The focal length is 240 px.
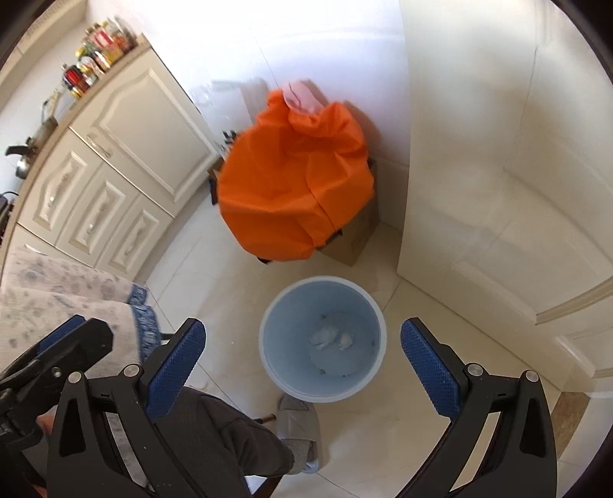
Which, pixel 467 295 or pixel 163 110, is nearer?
pixel 467 295

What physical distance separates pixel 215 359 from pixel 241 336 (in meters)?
0.135

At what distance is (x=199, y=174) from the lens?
95.8 centimetres

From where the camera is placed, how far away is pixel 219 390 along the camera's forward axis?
0.673m

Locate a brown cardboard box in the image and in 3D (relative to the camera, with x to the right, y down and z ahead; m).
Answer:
(358,238), at (0.165, -0.038, 0.657)

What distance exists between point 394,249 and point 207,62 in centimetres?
79.7

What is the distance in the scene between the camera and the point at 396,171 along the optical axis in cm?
48.2

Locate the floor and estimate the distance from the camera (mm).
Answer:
(383, 441), 468 mm

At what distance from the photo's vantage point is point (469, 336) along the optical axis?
0.513m

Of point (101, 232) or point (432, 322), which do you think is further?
point (101, 232)

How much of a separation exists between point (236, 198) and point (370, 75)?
1.137ft

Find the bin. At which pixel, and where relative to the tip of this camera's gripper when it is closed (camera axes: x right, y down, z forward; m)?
(268,368), offset (-0.061, 0.184, 0.276)

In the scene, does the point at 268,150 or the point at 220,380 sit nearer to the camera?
the point at 268,150

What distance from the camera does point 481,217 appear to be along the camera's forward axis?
24.8cm

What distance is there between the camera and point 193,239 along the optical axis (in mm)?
975

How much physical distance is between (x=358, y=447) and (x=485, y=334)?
19.05 inches

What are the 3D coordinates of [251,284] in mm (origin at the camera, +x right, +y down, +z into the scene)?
(-171, 113, 801)

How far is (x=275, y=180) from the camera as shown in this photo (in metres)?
0.462

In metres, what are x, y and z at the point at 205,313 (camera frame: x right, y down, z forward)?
(-0.353, 0.231, 0.809)

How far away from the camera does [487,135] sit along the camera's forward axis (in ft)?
0.506
